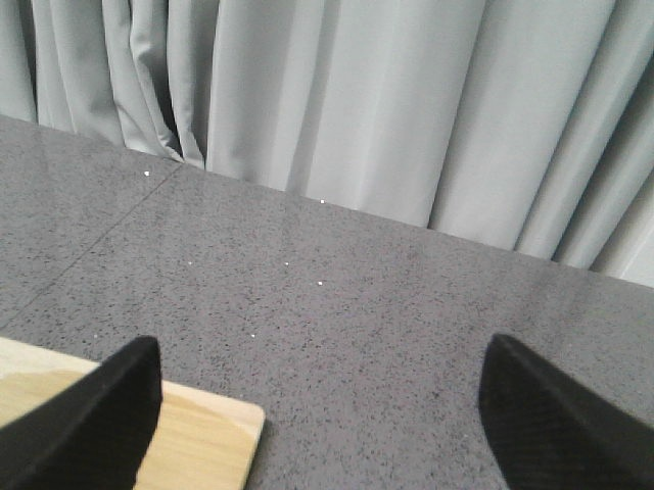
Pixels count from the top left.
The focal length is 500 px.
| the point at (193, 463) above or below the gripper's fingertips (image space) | below |
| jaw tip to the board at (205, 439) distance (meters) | 0.231 |
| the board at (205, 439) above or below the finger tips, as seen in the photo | below |
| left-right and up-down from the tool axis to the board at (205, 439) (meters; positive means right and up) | -0.076, -0.158 |
